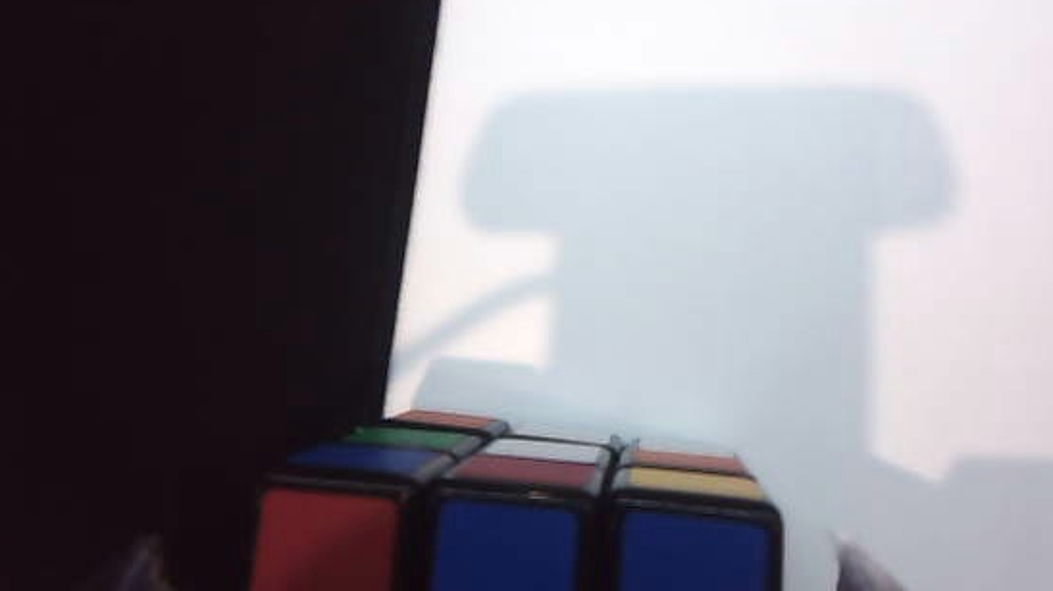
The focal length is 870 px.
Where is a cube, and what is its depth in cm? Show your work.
Pixel: (693, 538)
Edges: (613, 566), (780, 573)
Size in the image = √((780 − 613)² + (573 − 566)²) = 167 px
Actual size ≈ 1.7 cm
Distance from the camera = focal length × actual size / size in the image = 870 × 1.7 / 167 = 8.9 cm
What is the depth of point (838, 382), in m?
0.148
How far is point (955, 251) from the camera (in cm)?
15.0
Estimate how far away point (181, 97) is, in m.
0.167
